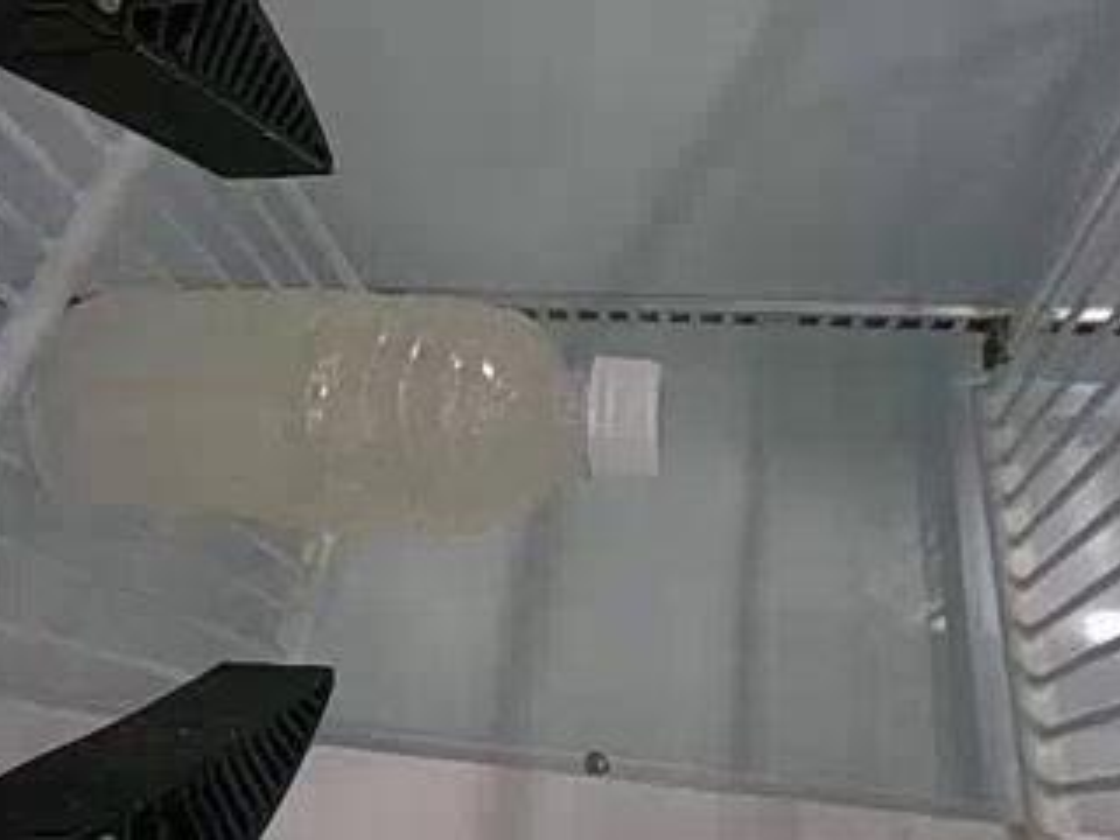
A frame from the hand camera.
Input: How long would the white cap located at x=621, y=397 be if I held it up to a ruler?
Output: 0.028m
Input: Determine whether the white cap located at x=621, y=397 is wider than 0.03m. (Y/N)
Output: N
